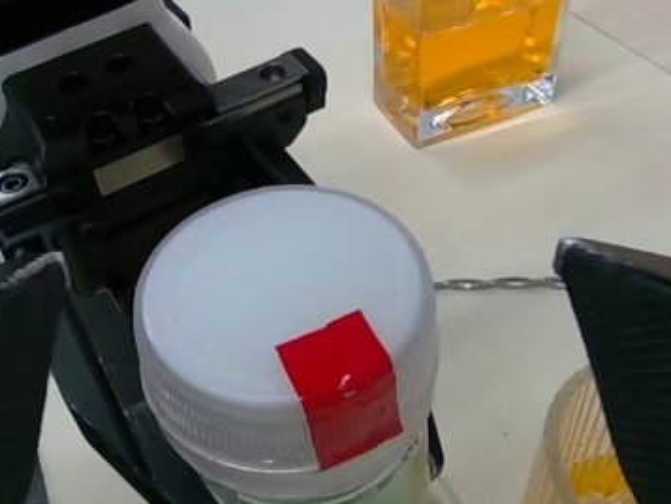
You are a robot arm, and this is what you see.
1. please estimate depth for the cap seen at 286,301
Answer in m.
The cap seen at 286,301 sits about 0.086 m away.
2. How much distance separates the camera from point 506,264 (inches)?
13.9 in.
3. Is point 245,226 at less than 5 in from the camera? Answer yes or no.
Yes.
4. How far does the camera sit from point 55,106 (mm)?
Depth: 134 mm.
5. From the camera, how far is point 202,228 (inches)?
Its depth is about 3.7 in.
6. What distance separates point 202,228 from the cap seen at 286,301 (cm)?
About 1.6 cm.
